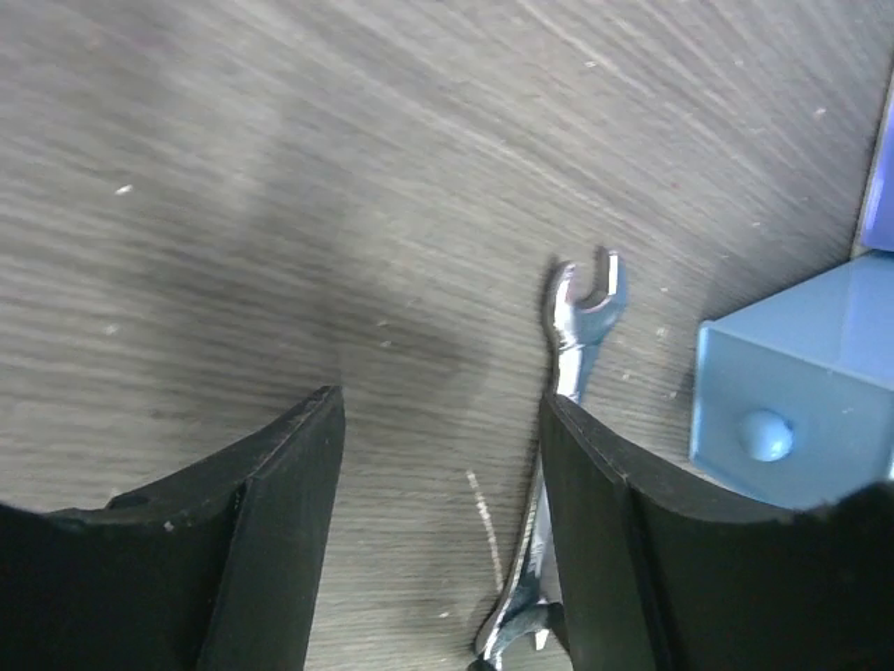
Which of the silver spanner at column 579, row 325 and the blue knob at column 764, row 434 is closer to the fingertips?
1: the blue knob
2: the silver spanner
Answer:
2
